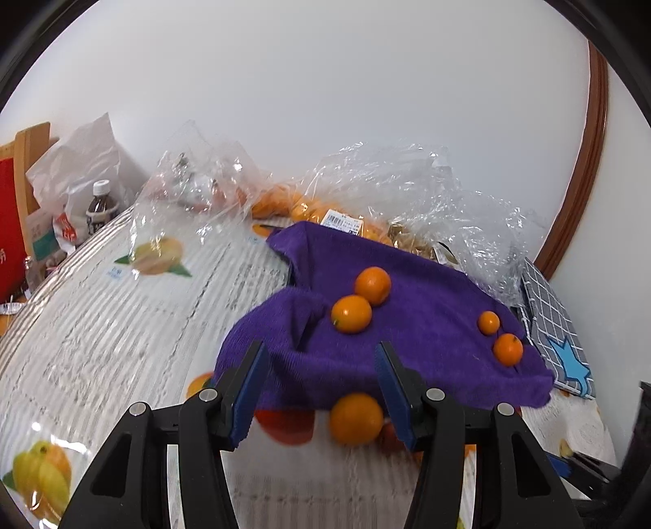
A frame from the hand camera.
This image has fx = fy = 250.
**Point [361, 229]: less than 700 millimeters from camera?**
yes

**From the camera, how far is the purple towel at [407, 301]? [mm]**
293 millimeters

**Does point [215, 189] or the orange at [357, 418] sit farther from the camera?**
point [215, 189]

